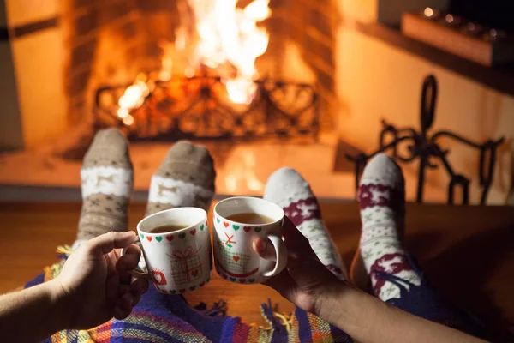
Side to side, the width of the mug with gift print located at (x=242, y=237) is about 8 centimeters.
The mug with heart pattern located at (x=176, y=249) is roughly 8 centimeters across.
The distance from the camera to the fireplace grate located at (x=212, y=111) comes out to 217 centimeters.
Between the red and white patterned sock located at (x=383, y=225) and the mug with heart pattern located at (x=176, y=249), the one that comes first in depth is the mug with heart pattern.
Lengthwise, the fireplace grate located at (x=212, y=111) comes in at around 69 centimeters.
